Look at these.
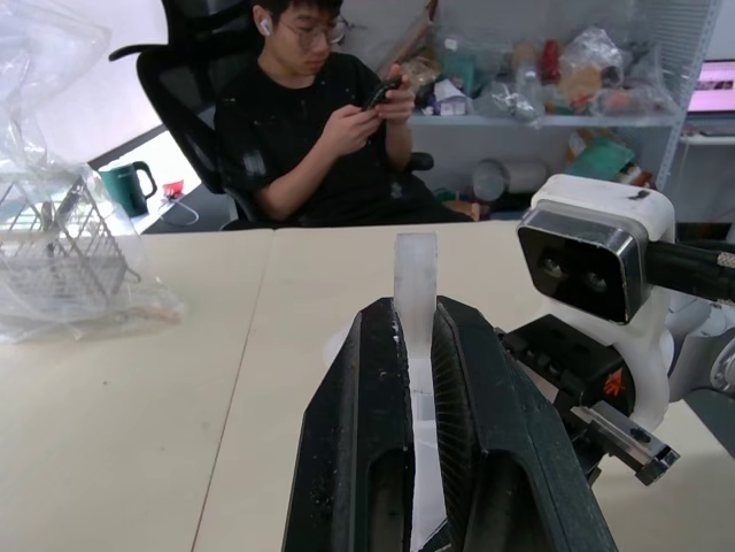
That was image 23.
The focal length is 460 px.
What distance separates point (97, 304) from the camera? 41.0 centimetres
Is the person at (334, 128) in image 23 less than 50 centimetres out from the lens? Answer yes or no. no
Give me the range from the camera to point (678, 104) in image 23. 133.8 centimetres
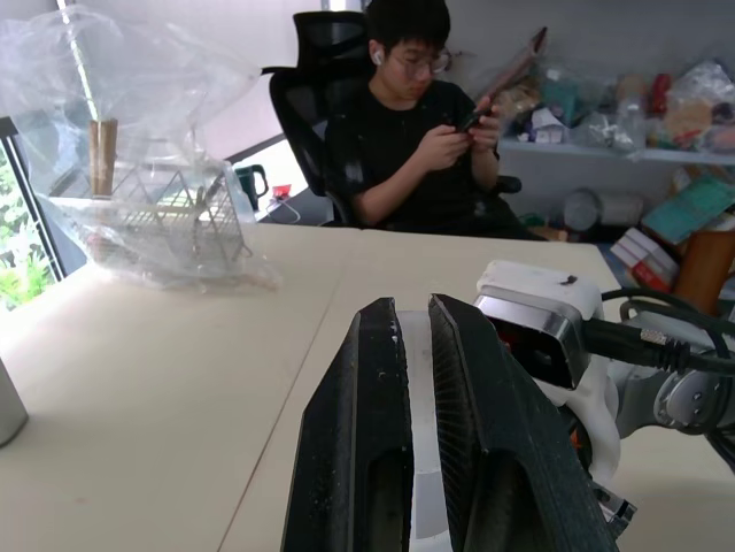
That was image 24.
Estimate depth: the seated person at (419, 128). 113.1 centimetres
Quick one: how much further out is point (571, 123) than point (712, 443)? 117.2 centimetres
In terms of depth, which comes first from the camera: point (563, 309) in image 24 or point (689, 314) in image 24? point (563, 309) in image 24
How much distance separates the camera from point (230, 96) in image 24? 48.3 centimetres
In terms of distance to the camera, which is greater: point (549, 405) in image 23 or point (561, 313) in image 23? point (561, 313) in image 23
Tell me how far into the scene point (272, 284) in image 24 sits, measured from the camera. 59.4 centimetres
